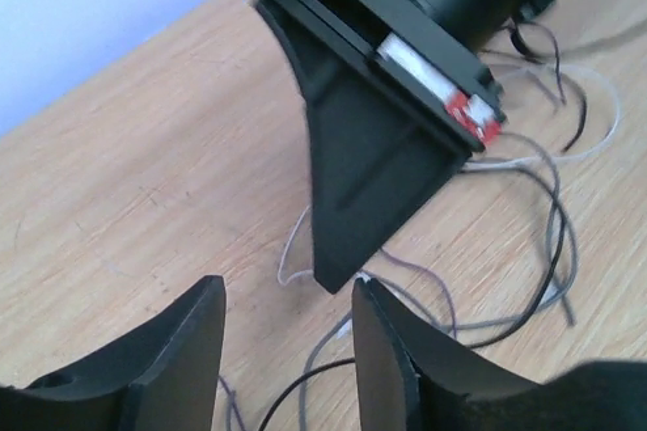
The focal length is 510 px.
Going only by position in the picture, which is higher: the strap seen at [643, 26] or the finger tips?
the strap seen at [643, 26]

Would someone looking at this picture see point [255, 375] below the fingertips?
yes

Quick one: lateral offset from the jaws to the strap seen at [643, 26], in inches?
right 11.5 inches

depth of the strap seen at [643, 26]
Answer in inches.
15.9 inches

